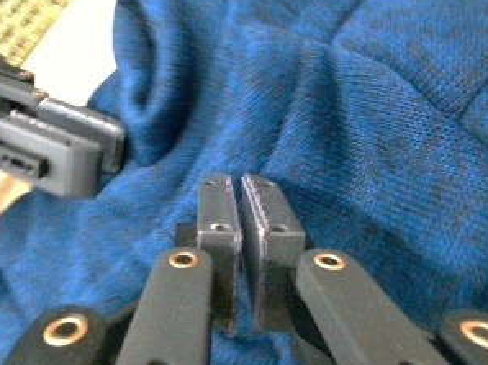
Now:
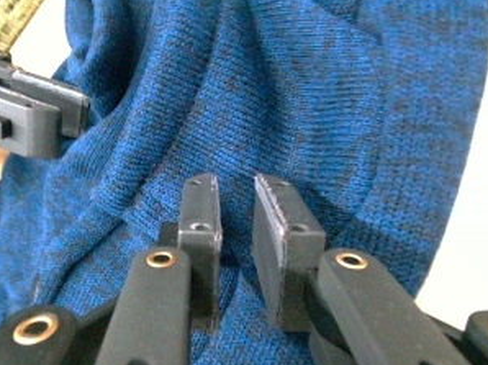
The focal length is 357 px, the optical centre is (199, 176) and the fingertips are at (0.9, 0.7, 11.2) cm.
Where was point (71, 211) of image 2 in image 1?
[107, 257]
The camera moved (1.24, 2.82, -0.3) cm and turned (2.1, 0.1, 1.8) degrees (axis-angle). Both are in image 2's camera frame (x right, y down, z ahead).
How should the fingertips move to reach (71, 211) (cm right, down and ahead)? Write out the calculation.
Same point in image 1: (107, 257)
Lens distortion: small
With the camera's turn undone = (107, 257) rotated by (-2.1, -0.1, -1.8) degrees = (108, 274)
Parallax in y = 274 − 211 = 63 px
Pixels from centre = 274 − 176 = 98 px
Depth = (focal length × move down − pixels from centre × move ahead) ÷ parallax = (357 × 2.82 − 98 × (-0.3)) ÷ 63 = (1006.74 − (-29.4)) ÷ 63 = 1036.14 ÷ 63 = 16.4 cm
Right of the camera = (x − centre x) × depth ÷ focal length = (71 − 199) × 16.4 ÷ 357 = -5.9 cm
Down from the camera = (y − centre y) × depth ÷ focal length = (211 − 176) × 16.4 ÷ 357 = 1.6 cm
Offset = (right, down, depth) − fingertips = (-5.9, 1.6, 16.4) − (0.9, 0.7, 11.2) = (-6.8, 0.9, 5.2) cm
Between the fingers? no
